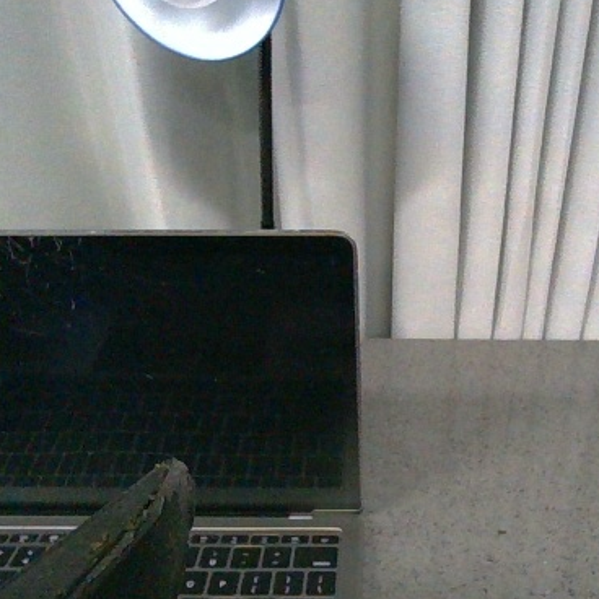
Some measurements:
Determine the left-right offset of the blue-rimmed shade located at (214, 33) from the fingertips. Roughly 12 centimeters left.
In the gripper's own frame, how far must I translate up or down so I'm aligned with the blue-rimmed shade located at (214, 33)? Move the gripper 3 centimeters up.
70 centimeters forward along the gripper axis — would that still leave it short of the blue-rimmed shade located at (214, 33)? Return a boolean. false
